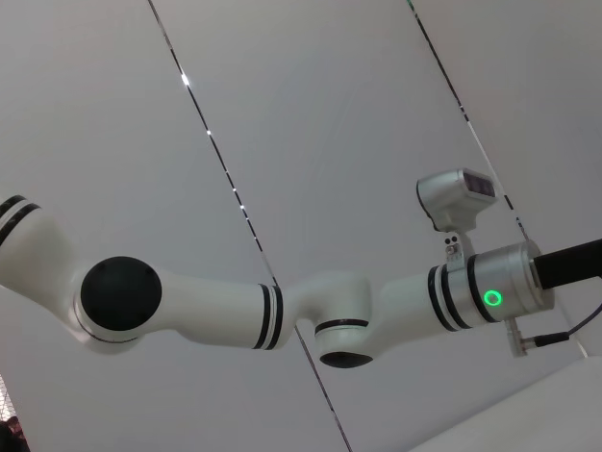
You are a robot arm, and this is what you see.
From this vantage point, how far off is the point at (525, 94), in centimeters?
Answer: 82.5 cm
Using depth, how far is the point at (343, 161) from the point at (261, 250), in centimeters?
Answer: 19.6 cm
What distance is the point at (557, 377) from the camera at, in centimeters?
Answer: 90.7 cm
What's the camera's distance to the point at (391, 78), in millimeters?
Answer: 955 mm
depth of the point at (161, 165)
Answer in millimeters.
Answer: 912 mm
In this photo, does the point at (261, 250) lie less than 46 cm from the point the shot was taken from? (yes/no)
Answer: No
